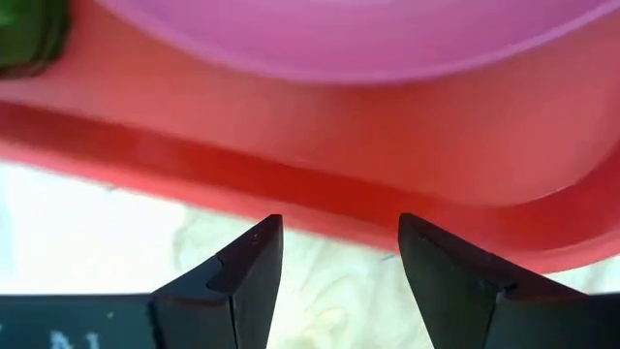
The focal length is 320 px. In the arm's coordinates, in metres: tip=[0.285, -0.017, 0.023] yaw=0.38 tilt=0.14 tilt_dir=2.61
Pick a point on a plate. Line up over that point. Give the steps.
Plate: at (369, 39)
Going straight down, the gripper lands at: (341, 230)
Error right in the image ≈ 0.009 m
Error up in the image ≈ 0.064 m
Image right, in the arm's axes = (cos(yaw), sin(yaw)) = (cos(0.38), sin(0.38)) = (0.929, 0.371)
Image up, in the arm's axes = (-sin(yaw), cos(yaw)) = (-0.371, 0.929)
Move = error right × image right + error up × image up = 0.009 × (0.929, 0.371) + 0.064 × (-0.371, 0.929) = (-0.015, 0.063) m
Goal = tip + move = (0.285, -0.017) + (-0.015, 0.063) = (0.270, 0.046) m
Distance to move = √((-0.015)² + 0.063²) = 0.065 m
Lined up already (within 0.02 m)? 0.065 ≥ 0.02, so no
